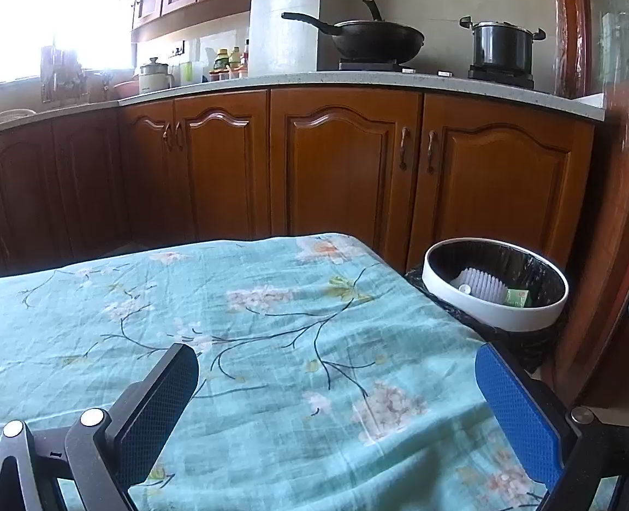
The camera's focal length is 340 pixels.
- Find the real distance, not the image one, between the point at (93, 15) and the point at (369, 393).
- The point at (93, 15) and the point at (369, 393) are 2393 millimeters apart.
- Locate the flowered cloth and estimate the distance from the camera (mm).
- (277, 366), 281 millimeters
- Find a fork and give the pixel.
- I'd need a view that shows the fork, and this one doesn't.
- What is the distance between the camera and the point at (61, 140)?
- The camera is separated from the point at (61, 140) by 1082 millimeters.
